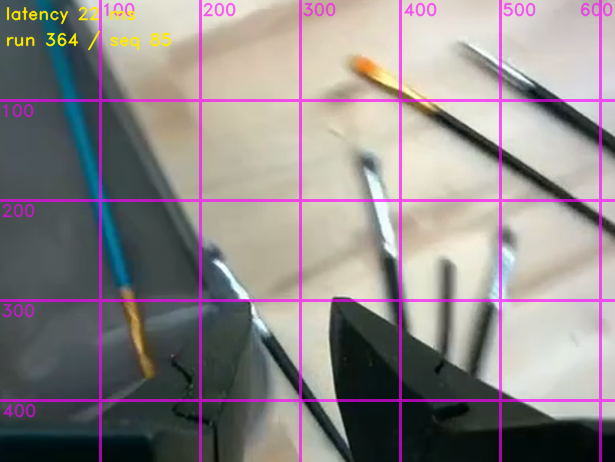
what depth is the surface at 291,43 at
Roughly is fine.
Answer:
about 22 cm
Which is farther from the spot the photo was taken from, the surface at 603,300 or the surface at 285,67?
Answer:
the surface at 603,300
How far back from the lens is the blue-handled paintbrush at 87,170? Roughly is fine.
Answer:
about 20 cm
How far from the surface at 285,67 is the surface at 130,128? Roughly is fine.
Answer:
about 7 cm
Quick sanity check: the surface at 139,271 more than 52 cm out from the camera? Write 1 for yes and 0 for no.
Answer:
0
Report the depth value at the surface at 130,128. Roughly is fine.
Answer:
about 20 cm
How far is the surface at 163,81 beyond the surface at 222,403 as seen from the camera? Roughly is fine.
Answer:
about 14 cm
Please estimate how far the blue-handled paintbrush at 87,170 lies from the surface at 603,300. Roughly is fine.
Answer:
about 27 cm
